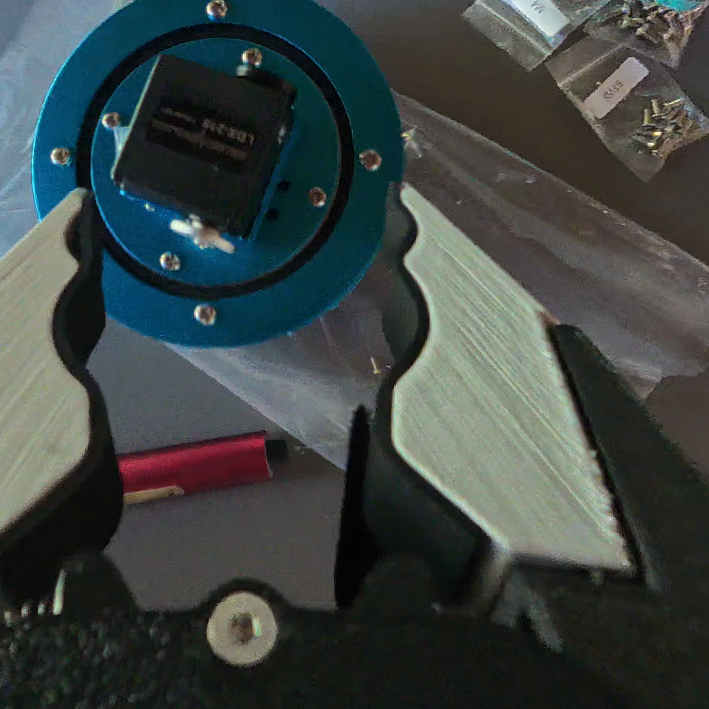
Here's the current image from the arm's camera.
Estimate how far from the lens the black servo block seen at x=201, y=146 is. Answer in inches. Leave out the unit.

6.0

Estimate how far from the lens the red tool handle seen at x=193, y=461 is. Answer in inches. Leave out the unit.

9.7

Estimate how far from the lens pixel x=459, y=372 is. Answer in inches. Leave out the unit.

3.5

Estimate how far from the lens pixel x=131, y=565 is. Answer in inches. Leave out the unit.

10.3

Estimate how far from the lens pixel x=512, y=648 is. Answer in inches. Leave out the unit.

2.3

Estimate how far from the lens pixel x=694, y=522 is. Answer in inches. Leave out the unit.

3.0

